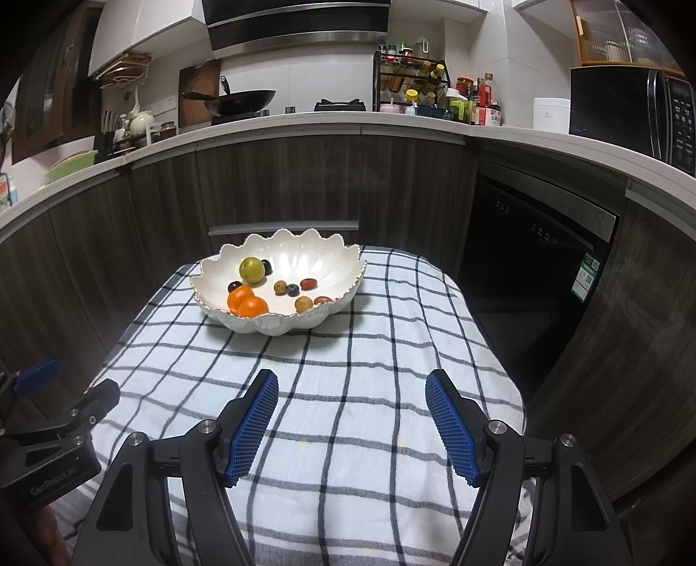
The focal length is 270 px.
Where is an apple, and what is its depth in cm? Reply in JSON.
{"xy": [252, 269], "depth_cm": 44.4}
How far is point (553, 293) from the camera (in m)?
0.452
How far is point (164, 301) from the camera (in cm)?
42.3
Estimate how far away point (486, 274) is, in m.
0.783
